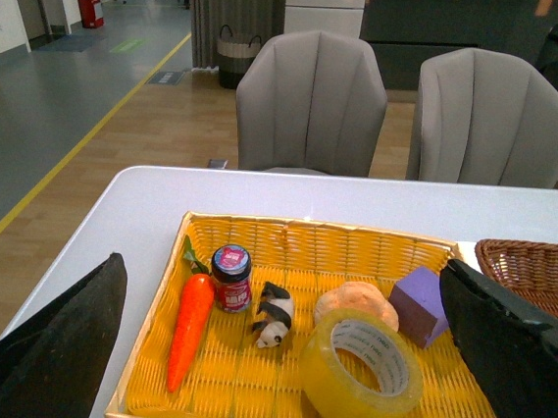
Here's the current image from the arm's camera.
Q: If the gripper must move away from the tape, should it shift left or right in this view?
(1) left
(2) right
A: 1
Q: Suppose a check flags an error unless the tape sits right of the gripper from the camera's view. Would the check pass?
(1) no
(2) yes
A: 2
